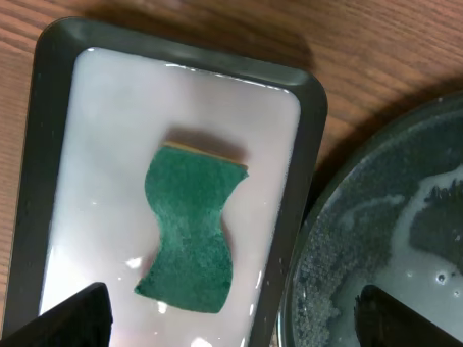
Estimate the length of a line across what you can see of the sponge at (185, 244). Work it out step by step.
Physical span ≈ 11.5 cm
Edges: (177, 307), (199, 151)
Apparent span = √((199 − 177)² + (307 − 151)²) = 158 px
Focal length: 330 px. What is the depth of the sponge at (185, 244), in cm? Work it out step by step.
Distance from the camera = focal length × physical span ÷ apparent span = 330 × 11.5 ÷ 158 = 24.0 cm
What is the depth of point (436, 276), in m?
0.282
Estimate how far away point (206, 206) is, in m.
0.233
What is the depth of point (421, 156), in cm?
26.5
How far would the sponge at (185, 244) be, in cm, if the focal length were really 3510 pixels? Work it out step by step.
Distance from the camera = focal length × physical span ÷ apparent span = 3510 × 11.5 ÷ 158 = 255.5 cm
